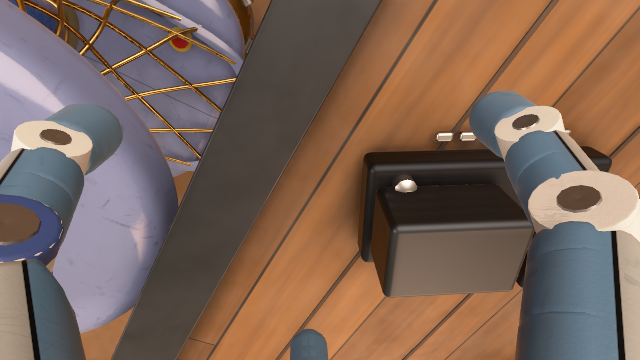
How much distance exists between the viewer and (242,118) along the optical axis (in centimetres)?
22.7

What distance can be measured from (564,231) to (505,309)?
0.353 metres

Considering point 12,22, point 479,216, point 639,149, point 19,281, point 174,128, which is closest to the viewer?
point 19,281

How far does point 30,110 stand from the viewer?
233 mm

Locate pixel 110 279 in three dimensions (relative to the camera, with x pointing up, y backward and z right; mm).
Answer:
(-88, -306, -185)

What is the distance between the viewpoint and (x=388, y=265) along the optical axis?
8.51 inches

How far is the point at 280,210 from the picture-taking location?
28.2 centimetres

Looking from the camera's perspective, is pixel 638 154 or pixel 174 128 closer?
pixel 638 154

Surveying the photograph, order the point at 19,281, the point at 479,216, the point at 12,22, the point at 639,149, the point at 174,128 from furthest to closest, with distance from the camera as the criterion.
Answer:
the point at 174,128
the point at 639,149
the point at 12,22
the point at 479,216
the point at 19,281

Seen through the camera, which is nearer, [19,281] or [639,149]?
[19,281]

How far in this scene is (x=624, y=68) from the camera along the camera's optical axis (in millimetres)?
243

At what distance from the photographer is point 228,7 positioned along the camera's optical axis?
2.309 feet

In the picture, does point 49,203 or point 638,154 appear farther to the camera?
point 638,154

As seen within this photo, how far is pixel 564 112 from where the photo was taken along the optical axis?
0.842 feet

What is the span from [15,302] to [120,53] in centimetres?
80.5

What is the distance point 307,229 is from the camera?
293 mm

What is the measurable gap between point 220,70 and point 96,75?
1.606 ft

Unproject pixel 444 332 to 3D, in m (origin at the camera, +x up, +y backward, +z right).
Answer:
(-0.163, -0.370, 0.133)

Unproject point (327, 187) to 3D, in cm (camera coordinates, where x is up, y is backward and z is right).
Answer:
(-0.6, -27.4, 0.6)

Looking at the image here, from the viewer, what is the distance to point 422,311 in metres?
0.352

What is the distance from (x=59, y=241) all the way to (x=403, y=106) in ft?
0.722

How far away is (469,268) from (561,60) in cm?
15.6

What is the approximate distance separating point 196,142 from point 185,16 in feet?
0.888
